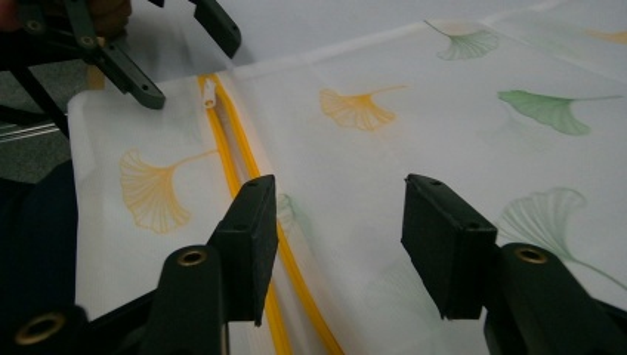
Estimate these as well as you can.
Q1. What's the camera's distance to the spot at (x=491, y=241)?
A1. 6.9 cm

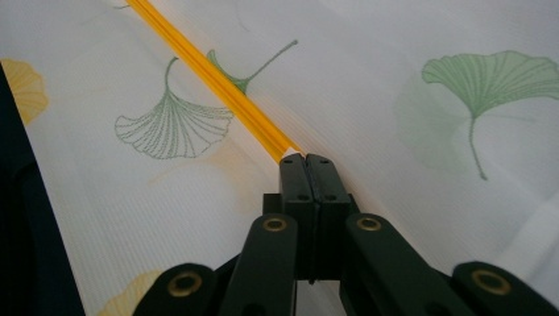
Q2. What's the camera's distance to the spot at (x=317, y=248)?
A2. 8.0 cm

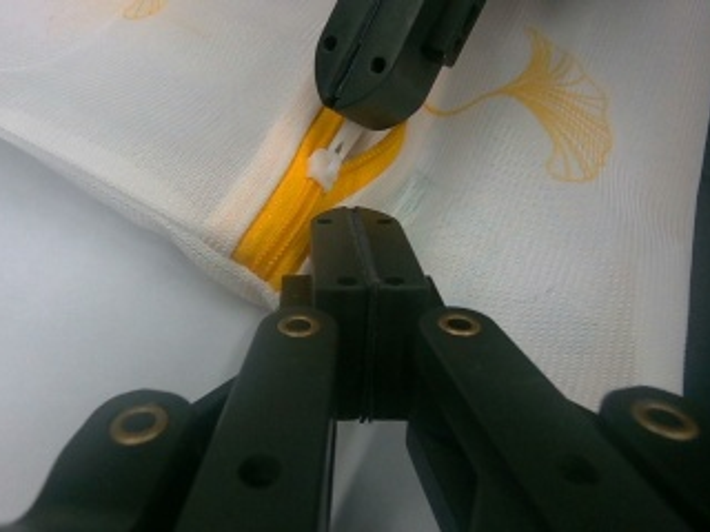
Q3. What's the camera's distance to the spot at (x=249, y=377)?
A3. 5.9 cm

